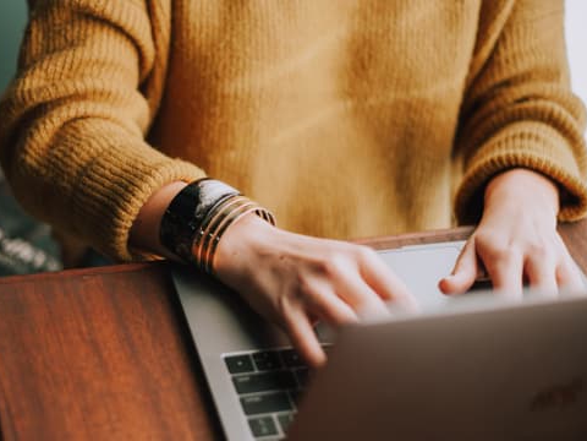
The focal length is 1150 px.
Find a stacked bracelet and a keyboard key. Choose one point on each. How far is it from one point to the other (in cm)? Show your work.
Stacked bracelet: pixel (204, 221), depth ≈ 78.9 cm
Keyboard key: pixel (264, 381), depth ≈ 71.2 cm
Difference across the image ≈ 10.7 cm
Depth difference = 78.9 - 71.2 = 7.7 cm
Distance = sqrt(difference across the image^2 + depth difference^2) = sqrt(10.7^2 + 7.7^2) = 13.2 cm
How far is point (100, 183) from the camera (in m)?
0.818
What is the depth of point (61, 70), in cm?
88.4
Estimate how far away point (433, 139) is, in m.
1.078
